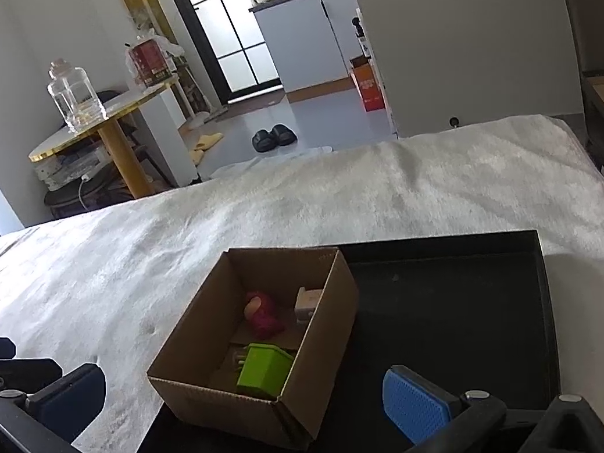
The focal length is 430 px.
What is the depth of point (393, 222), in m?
0.651
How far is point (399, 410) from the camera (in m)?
0.113
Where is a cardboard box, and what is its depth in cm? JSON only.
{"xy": [193, 390], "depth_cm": 38.7}
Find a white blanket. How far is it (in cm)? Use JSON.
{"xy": [100, 285], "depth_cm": 86.2}
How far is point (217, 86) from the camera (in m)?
3.583
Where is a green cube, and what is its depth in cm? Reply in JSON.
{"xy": [267, 364], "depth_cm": 42.7}
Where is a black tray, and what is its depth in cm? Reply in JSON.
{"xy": [455, 309], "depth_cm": 45.2}
